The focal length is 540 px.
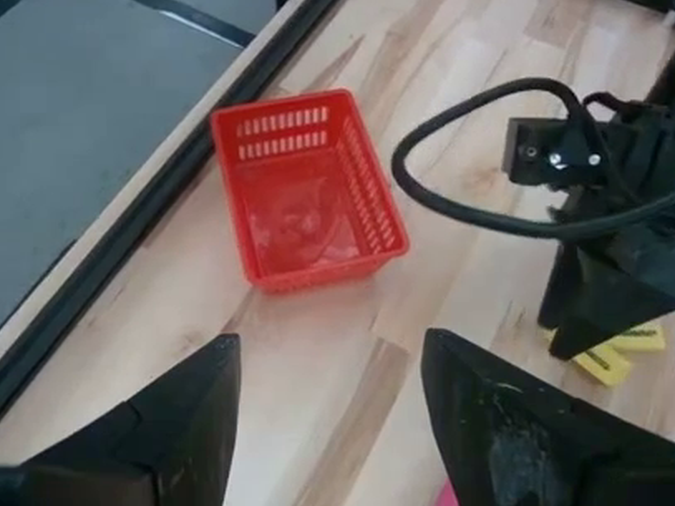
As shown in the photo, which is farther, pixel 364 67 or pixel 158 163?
pixel 364 67

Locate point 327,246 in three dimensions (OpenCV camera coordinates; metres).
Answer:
(-0.009, -0.005, 0.438)

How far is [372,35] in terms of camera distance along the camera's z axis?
0.555 meters

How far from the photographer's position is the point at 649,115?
0.294m

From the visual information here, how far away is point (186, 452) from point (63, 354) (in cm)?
36.5

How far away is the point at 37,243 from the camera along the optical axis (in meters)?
1.377

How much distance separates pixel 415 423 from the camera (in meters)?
0.380

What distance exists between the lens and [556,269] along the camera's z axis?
0.367 meters

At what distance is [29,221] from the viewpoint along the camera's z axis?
1402mm

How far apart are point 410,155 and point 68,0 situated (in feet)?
6.067

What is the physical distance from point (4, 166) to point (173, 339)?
4.633 feet

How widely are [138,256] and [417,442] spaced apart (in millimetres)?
252

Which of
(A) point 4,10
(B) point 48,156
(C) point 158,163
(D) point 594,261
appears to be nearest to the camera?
(D) point 594,261

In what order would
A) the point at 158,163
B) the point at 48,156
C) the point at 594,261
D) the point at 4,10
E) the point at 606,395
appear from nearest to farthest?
the point at 594,261
the point at 606,395
the point at 158,163
the point at 48,156
the point at 4,10

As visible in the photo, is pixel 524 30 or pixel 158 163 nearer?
pixel 158 163

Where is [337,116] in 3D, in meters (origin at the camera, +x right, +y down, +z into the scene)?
(-0.001, -0.114, 0.452)

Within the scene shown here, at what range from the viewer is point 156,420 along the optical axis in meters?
0.065

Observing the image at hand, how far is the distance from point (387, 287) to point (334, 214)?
0.251ft

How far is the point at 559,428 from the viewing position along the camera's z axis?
0.222ft

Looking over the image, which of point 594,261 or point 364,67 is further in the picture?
point 364,67

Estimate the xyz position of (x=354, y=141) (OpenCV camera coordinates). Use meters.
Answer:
(0.012, -0.090, 0.437)

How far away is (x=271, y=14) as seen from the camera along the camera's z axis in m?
1.847

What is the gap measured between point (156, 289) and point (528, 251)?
300mm
